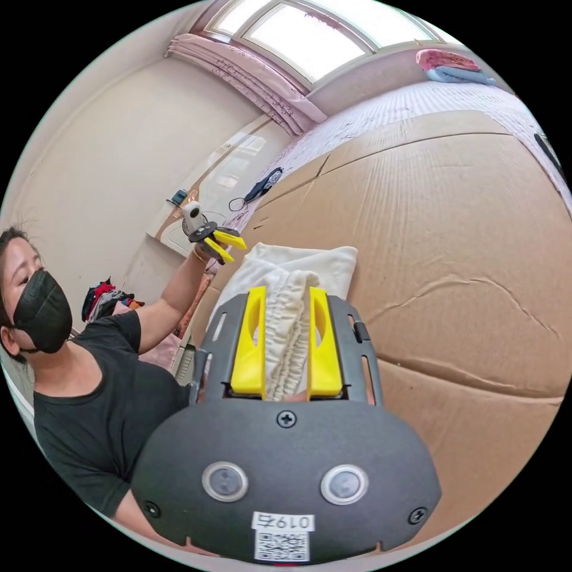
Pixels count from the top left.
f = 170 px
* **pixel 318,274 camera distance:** 34.5 centimeters.
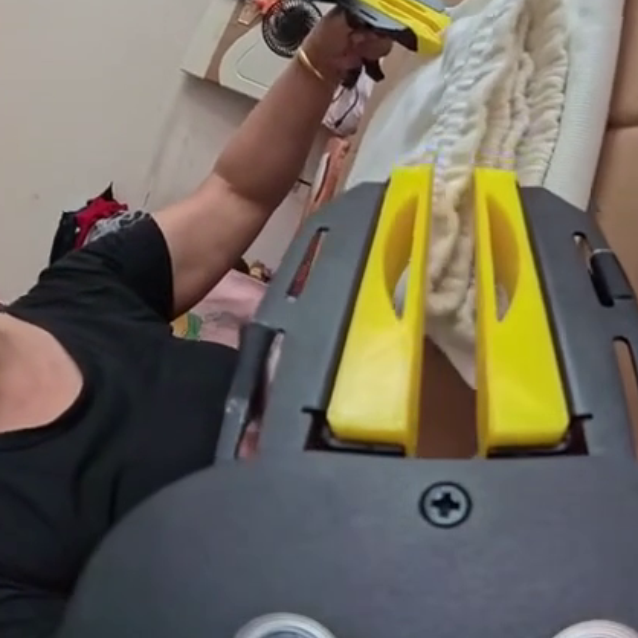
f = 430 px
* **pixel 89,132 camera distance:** 217.1 centimeters.
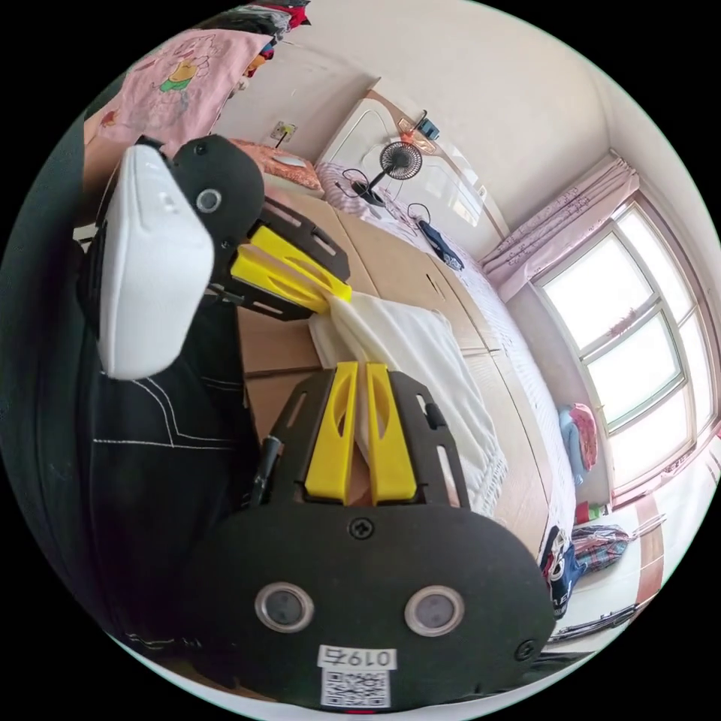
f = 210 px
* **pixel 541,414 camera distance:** 133.3 centimeters.
